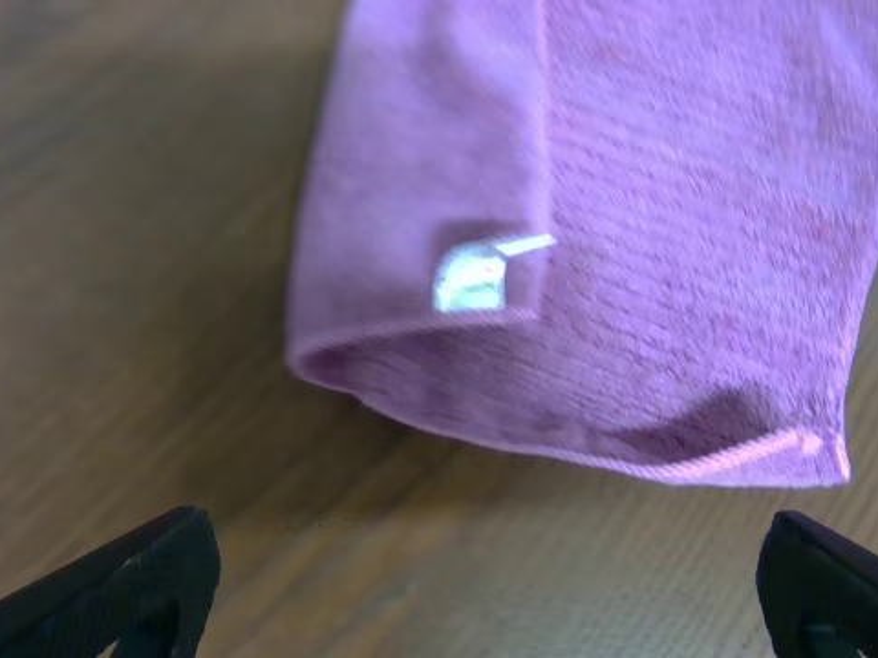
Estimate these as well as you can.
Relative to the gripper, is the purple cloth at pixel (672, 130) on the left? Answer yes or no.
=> No.
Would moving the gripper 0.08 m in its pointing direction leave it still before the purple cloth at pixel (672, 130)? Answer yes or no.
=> Yes.
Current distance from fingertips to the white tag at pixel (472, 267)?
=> approx 97 mm
